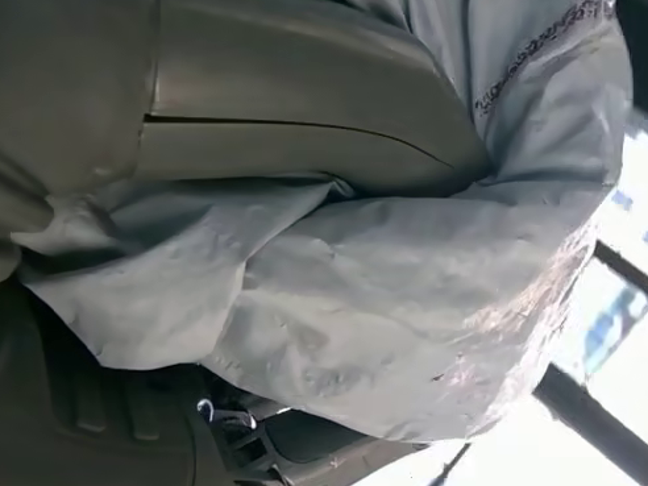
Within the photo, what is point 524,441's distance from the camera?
2163 mm

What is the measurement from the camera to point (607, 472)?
2.004 m

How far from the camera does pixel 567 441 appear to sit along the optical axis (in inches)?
82.13

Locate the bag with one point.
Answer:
(423, 291)

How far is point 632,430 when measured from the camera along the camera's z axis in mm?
2023

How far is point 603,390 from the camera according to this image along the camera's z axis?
82.80 inches

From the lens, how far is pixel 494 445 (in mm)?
2218
